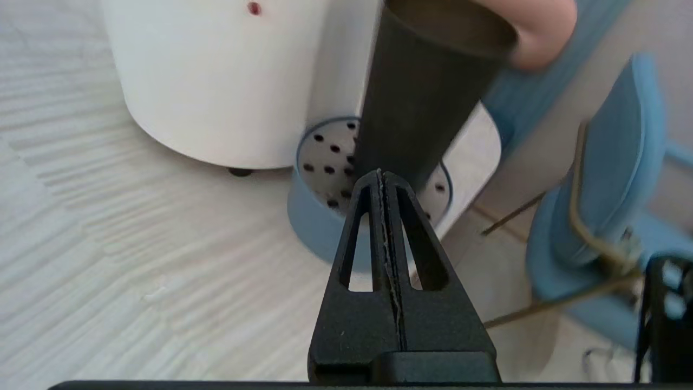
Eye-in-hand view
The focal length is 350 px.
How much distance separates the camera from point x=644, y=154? Approx. 55.0 centimetres
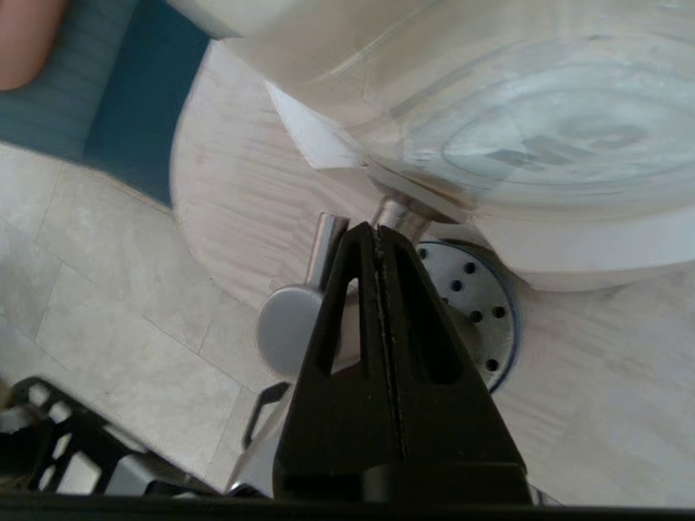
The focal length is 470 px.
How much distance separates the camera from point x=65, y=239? Approx. 171.8 centimetres
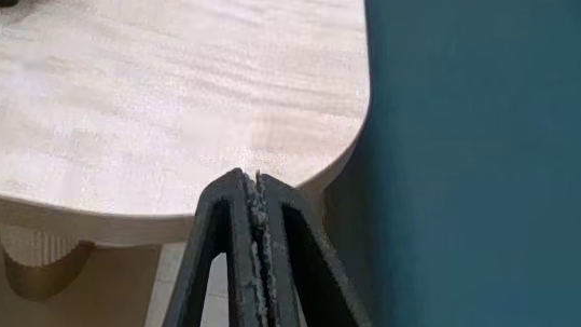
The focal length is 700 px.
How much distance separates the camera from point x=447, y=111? Approx. 99.1 centimetres
